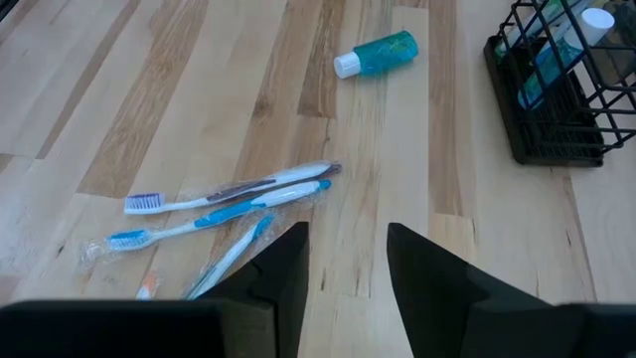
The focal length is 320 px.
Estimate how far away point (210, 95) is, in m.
0.333
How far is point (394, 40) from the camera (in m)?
0.343
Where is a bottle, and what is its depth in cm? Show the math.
Location: (376, 56)
Edges: (336, 70), (415, 43)
Apparent span = √((415 - 336)² + (70 - 43)²) = 83 px
True span ≈ 9.1 cm
Distance from the camera = focal length × true span / apparent span = 320 × 9.1 / 83 = 35.1 cm
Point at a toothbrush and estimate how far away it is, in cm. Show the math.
Location: (137, 239)
Edges: (109, 246), (329, 185)
Apparent span = √((329 - 109)² + (246 - 185)²) = 228 px
True span ≈ 18.3 cm
Distance from the camera = focal length × true span / apparent span = 320 × 18.3 / 228 = 25.7 cm
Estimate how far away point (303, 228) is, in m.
0.100
